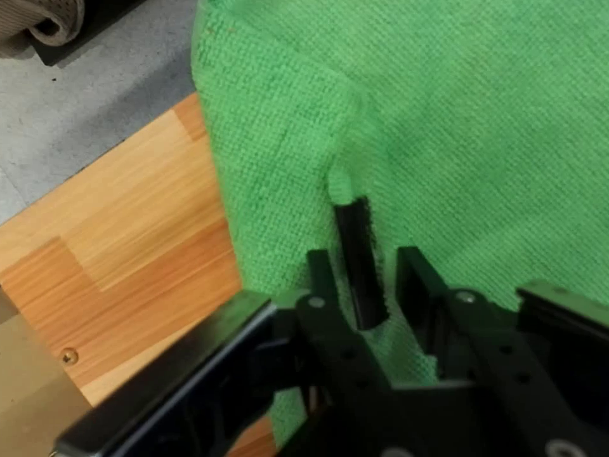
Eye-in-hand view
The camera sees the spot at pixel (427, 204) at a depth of 18 cm.
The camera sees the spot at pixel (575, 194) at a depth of 18 cm.
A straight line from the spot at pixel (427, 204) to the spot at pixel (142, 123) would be 69 cm long.
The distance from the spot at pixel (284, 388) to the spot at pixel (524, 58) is 15 cm.
